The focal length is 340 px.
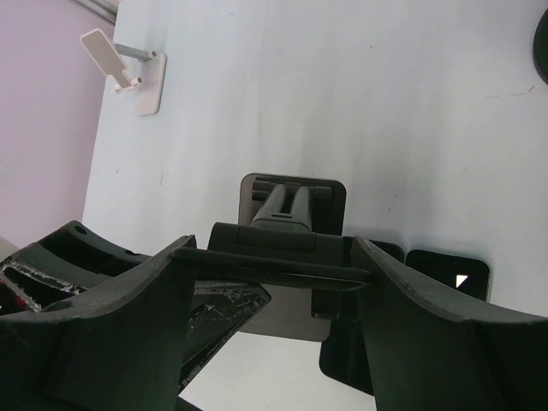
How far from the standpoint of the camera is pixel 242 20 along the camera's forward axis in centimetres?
49.5

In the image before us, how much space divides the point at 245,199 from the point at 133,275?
134mm

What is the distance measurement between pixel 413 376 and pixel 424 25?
0.365 m

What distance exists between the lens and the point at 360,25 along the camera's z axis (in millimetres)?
383

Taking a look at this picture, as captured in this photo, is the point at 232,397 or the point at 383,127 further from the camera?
the point at 232,397

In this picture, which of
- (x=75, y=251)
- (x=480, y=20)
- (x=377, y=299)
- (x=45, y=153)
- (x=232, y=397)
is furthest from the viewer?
(x=45, y=153)

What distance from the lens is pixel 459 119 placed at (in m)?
0.312

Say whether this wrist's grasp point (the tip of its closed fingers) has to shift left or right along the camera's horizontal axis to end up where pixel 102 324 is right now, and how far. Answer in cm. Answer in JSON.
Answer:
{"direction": "left", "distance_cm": 3.5}

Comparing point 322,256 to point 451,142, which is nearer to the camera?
point 322,256

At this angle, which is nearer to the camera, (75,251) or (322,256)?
(322,256)

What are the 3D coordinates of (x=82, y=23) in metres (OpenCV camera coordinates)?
(-0.418, -0.395, 0.709)

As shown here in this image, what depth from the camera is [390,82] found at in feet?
1.162

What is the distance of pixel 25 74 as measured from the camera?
63.3cm

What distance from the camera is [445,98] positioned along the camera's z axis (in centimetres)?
32.1

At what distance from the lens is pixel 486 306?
7.5 cm

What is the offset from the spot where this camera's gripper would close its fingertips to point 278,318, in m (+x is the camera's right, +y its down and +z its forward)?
(0.002, 0.053, 0.062)

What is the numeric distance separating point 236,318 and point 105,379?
0.361ft

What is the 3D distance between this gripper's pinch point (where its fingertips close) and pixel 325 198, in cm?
8.0

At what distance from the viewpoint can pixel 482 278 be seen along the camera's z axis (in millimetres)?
278

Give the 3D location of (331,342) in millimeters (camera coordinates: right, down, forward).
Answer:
(56, 141, 348)

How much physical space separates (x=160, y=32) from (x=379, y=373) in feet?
2.236

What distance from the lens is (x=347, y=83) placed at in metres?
0.383

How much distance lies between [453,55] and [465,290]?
8.77 inches

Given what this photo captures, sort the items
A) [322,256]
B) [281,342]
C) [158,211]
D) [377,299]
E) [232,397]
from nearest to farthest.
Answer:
[377,299], [322,256], [281,342], [232,397], [158,211]

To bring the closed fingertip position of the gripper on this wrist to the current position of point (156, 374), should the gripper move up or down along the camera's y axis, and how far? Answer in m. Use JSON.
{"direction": "down", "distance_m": 0.032}

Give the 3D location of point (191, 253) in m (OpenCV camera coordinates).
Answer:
(-0.030, 0.015, 0.115)

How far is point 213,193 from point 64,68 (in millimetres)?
487
